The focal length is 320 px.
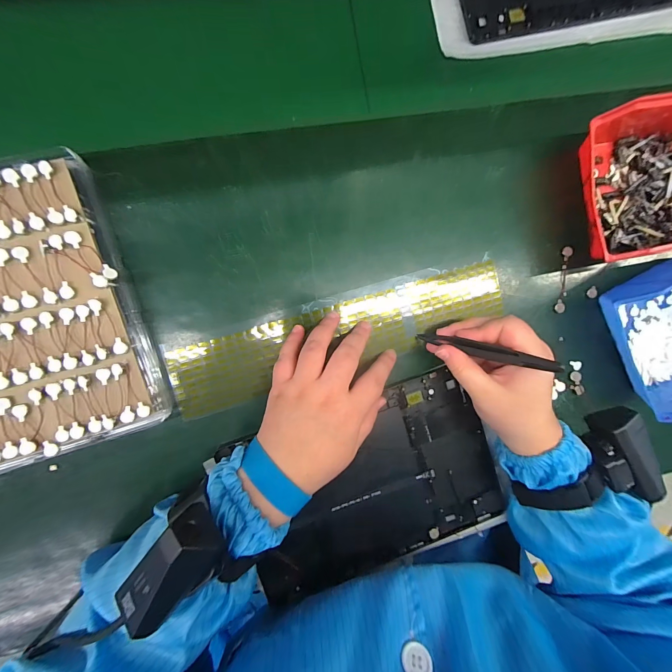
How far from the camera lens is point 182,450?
282 mm

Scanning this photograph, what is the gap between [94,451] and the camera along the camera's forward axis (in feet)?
0.91

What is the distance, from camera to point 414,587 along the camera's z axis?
24.7 centimetres

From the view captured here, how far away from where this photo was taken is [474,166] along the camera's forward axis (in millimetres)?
294

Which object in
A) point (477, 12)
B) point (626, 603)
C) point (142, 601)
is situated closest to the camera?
point (142, 601)

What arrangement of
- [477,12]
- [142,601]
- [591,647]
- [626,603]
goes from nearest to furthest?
[142,601]
[591,647]
[626,603]
[477,12]

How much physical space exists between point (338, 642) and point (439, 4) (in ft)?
1.70

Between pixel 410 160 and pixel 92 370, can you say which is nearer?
pixel 92 370

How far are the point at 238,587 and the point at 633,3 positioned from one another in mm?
629

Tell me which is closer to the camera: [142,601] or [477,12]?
[142,601]

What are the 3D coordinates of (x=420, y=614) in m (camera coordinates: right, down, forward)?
(0.061, 0.203, 0.232)

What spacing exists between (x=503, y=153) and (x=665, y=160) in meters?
0.15

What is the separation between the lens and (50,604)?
0.27 meters

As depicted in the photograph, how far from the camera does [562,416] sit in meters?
0.32

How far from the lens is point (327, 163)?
277 millimetres

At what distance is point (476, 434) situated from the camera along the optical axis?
30.3 centimetres

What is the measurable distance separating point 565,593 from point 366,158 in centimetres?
40.2

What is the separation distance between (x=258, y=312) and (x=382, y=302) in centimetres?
11.1

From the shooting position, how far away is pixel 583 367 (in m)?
0.32

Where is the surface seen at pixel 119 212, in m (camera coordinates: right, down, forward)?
(-0.174, -0.100, 0.255)

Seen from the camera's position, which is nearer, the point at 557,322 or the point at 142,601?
the point at 142,601

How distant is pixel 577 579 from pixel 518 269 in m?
0.26

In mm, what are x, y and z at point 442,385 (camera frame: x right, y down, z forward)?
(99, 46, 296)
